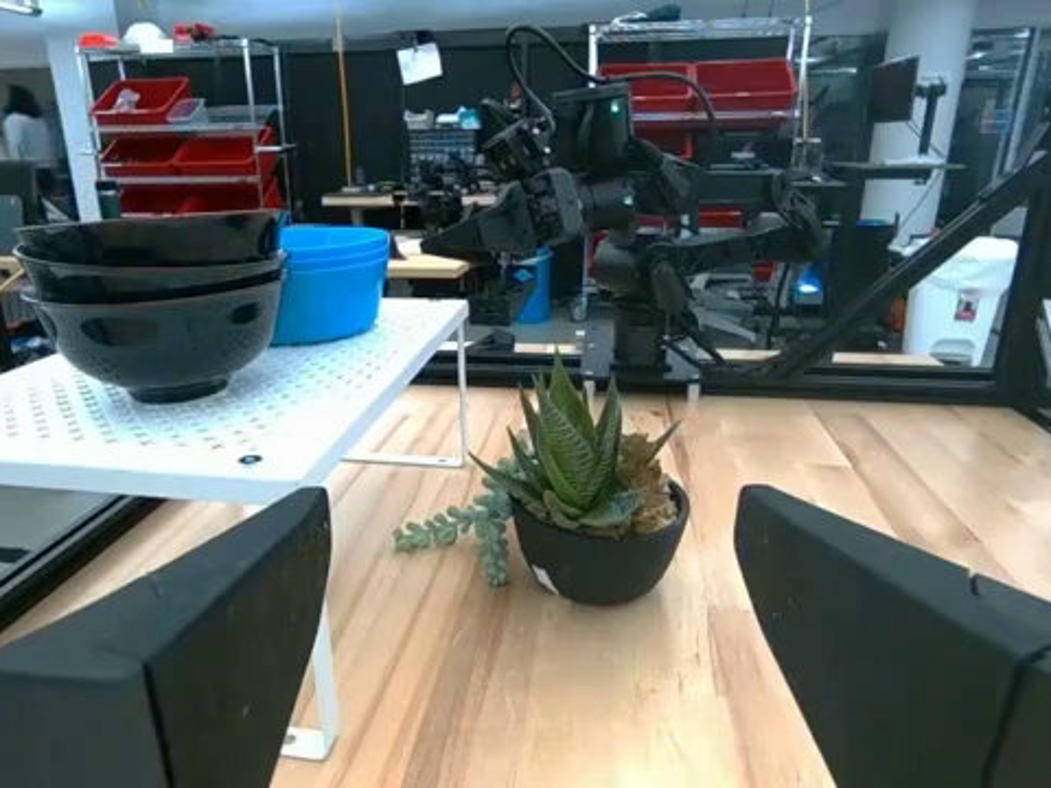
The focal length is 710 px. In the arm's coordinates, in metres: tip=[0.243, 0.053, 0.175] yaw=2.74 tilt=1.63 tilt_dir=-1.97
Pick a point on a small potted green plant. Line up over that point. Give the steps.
Small potted green plant: at (590, 500)
Spot straight below the gripper: below the picture
Error right in the picture ≈ 0.047 m
Error up in the picture ≈ 0.244 m
Picture right, in the arm's axes = (cos(yaw), sin(yaw)) = (cos(2.74), sin(2.74)) = (-0.920, 0.391)
Picture up, in the arm's axes = (-sin(yaw), cos(yaw)) = (-0.391, -0.920)
Move = error right × picture right + error up × picture up = 0.047 × (-0.920, 0.391) + 0.244 × (-0.391, -0.920) = (-0.139, -0.206) m
New position = tip + move = (0.243, 0.053) + (-0.139, -0.206) = (0.104, -0.153) m
Distance to move = √((-0.139)² + (-0.206)²) = 0.249 m
Already lined up (within 0.02 m)? 0.249 ≥ 0.02, so no
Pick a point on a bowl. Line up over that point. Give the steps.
Bowl: at (160, 349)
Spot straight below the gripper: below the picture
Error right in the picture ≈ -0.147 m
Error up in the picture ≈ 0.198 m
Picture right, in the arm's axes = (cos(yaw), sin(yaw)) = (cos(2.74), sin(2.74)) = (-0.920, 0.391)
Picture up, in the arm's axes = (-sin(yaw), cos(yaw)) = (-0.391, -0.920)
Move = error right × picture right + error up × picture up = -0.147 × (-0.920, 0.391) + 0.198 × (-0.391, -0.920) = (0.058, -0.240) m
New position = tip + move = (0.243, 0.053) + (0.058, -0.240) = (0.301, -0.187) m
Distance to move = √(0.058² + (-0.240)²) = 0.247 m
Already lined up (within 0.02 m)? 0.247 ≥ 0.02, so no
